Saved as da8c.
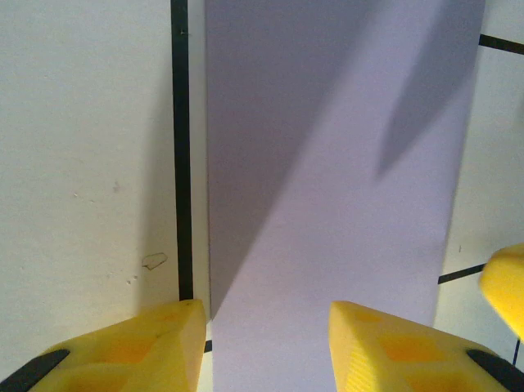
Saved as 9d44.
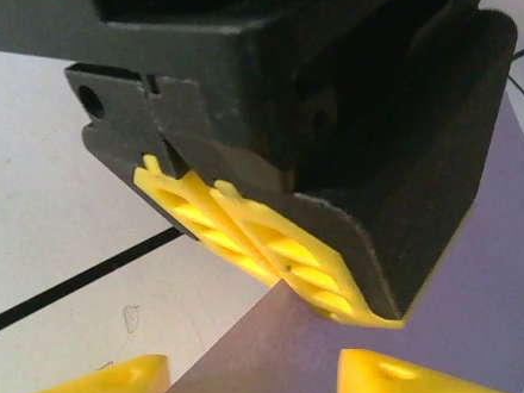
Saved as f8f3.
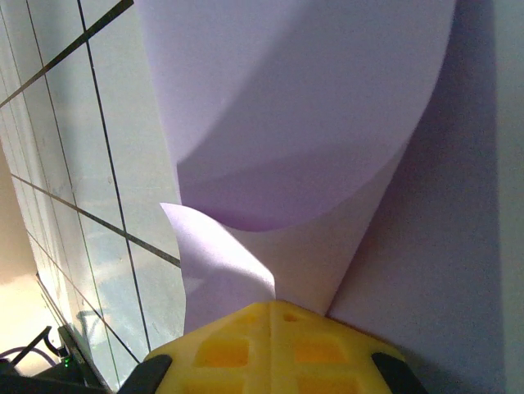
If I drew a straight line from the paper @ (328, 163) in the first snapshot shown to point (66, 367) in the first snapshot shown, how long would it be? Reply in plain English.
About 8.3 cm apart.

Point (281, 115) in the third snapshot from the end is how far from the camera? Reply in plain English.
9.2 cm or so.

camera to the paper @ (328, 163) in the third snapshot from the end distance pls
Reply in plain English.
About 10.2 cm.

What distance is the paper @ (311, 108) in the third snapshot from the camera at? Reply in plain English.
6.7 cm, roughly.

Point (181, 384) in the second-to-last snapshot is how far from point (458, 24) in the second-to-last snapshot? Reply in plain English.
Somewhere around 10.5 cm.

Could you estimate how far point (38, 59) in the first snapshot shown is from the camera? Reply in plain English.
6.5 cm or so.

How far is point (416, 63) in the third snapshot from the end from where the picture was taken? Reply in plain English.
It's 11.0 cm away.

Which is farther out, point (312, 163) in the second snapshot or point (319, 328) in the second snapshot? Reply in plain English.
Point (319, 328) in the second snapshot.

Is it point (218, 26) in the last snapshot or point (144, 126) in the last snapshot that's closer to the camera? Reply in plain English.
Point (218, 26) in the last snapshot, I think.

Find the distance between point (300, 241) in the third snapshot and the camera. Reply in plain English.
It's roughly 7.7 cm from the lens.

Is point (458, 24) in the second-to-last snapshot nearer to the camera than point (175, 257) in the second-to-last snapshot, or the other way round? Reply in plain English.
Point (458, 24) in the second-to-last snapshot is closest.

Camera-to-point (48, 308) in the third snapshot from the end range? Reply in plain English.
7.5 cm, roughly.

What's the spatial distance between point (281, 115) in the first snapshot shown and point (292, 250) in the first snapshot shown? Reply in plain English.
Somewhere around 4.2 cm.

